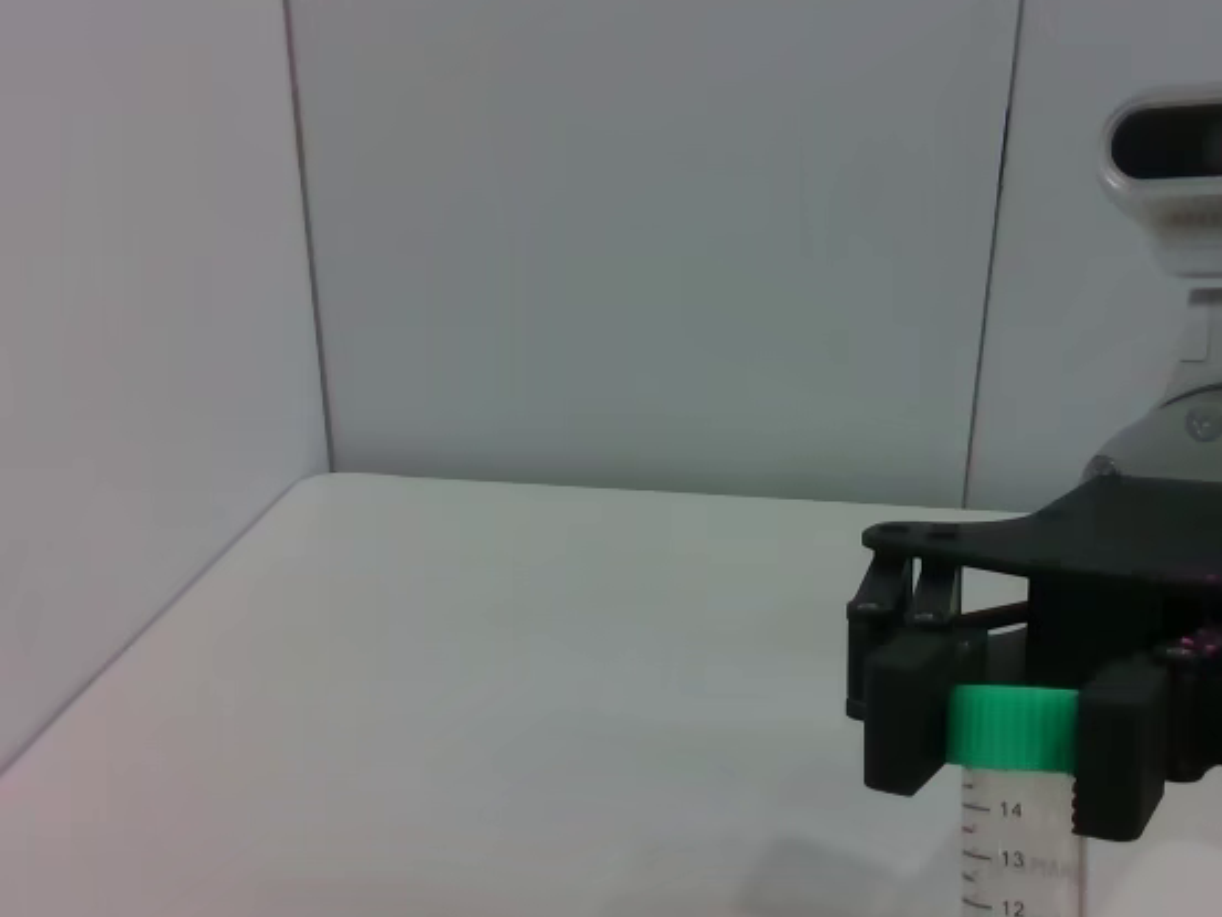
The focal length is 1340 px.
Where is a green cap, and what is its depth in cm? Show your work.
Pixel: (1004, 725)
Endpoints: (1010, 770), (1014, 688)
Apparent span = √((1014 - 1010)² + (770 - 688)²) = 82 px
True span ≈ 1.5 cm
Depth = focal length · true span / apparent span = 1340 · 1.5 / 82 = 24.5 cm
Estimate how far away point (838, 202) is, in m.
0.73
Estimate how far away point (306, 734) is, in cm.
55.0
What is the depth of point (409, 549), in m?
0.71
